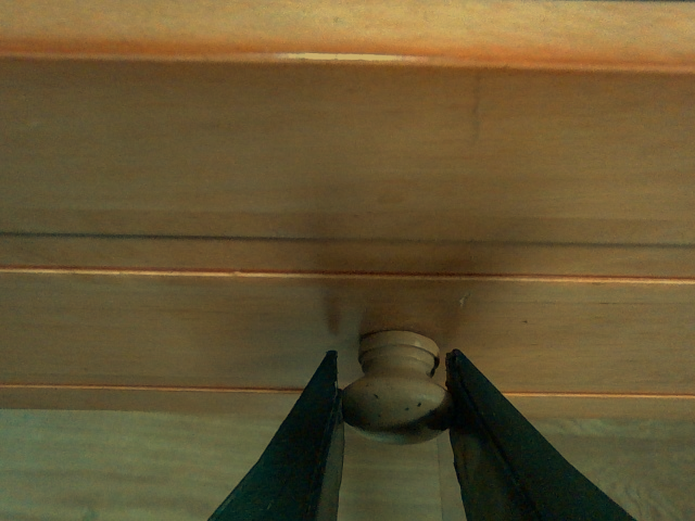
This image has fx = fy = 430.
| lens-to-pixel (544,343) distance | 0.095 m. |
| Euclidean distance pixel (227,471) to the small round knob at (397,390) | 0.372 m. |
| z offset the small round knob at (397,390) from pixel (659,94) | 0.032 m. |
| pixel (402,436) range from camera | 0.085 m. |
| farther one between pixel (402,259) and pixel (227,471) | Pixel (227,471). |
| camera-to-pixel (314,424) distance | 0.072 m. |
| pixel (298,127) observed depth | 0.055 m. |
